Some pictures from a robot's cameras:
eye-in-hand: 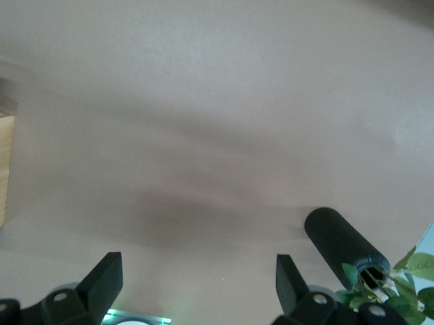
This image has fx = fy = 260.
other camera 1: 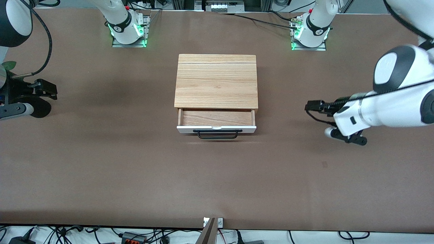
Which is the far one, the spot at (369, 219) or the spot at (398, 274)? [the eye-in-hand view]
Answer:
the spot at (369, 219)
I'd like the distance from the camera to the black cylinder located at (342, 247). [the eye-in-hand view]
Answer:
51 cm
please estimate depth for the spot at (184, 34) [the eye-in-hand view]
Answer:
50 cm
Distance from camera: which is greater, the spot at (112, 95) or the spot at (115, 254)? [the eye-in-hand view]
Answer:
the spot at (112, 95)
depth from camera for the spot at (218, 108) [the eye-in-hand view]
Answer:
55 cm
